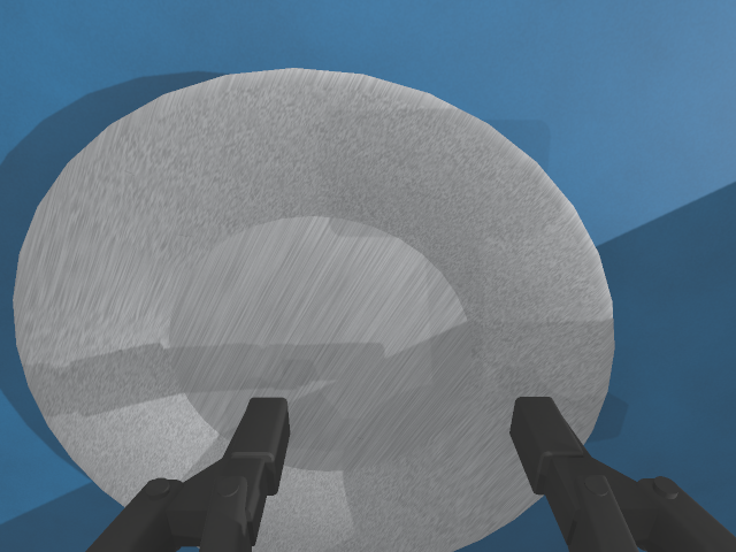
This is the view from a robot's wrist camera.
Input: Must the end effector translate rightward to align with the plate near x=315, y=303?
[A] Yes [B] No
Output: [B] No
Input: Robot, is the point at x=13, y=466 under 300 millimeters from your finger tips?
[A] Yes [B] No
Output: [A] Yes
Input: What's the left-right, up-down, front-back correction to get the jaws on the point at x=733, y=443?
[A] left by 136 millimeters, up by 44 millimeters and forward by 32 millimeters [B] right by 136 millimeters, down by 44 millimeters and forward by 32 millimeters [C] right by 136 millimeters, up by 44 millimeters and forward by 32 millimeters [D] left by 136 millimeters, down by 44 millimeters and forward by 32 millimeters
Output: [B] right by 136 millimeters, down by 44 millimeters and forward by 32 millimeters
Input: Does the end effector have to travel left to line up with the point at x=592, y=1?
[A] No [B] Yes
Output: [A] No
